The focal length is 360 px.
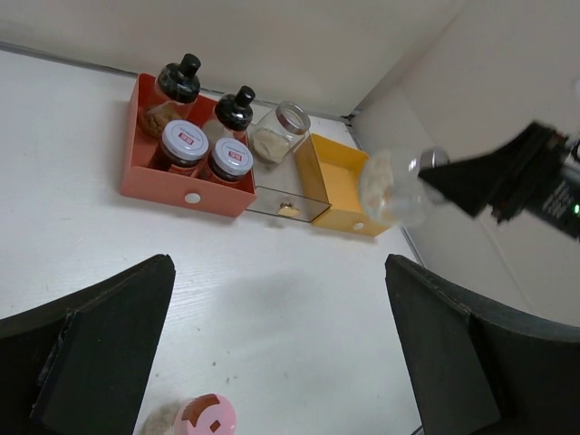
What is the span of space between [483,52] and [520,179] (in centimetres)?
62.3

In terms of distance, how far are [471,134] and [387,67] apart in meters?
0.273

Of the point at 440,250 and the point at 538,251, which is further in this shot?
the point at 440,250

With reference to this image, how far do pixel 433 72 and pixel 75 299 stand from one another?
98.0 cm

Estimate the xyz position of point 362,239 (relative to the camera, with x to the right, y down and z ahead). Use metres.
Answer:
(0.148, 0.036, 0.757)

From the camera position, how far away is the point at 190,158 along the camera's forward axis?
472 mm

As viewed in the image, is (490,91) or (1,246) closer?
(1,246)

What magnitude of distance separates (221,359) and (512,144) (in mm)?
404

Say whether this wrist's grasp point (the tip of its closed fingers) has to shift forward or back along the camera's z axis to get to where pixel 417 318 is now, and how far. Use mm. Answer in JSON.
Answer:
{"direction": "back", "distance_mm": 36}

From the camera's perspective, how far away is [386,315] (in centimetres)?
67.9

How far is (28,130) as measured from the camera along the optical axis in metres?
0.452

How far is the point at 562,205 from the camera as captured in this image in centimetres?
31.5

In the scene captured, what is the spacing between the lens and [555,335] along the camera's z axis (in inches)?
2.44

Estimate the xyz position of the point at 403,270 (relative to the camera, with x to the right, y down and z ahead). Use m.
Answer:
(0.040, 0.017, 0.128)

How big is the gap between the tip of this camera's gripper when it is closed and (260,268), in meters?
0.417

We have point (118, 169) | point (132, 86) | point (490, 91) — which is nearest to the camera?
point (118, 169)

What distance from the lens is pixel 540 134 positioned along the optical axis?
1.015ft

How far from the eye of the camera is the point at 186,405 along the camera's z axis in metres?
0.317

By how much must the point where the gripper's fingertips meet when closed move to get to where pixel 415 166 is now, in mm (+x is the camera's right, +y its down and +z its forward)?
(142, -79, 242)

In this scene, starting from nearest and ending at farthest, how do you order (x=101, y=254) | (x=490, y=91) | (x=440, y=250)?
1. (x=101, y=254)
2. (x=490, y=91)
3. (x=440, y=250)

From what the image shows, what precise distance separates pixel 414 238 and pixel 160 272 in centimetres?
88.2

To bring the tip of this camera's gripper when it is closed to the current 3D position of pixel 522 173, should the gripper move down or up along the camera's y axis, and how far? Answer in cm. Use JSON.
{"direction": "up", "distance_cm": 6.1}

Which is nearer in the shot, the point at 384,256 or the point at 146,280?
the point at 146,280

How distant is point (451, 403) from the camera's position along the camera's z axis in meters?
0.090

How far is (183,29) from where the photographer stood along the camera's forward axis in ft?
1.950

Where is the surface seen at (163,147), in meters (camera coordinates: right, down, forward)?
(-0.170, -0.100, 0.467)

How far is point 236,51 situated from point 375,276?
20.49 inches
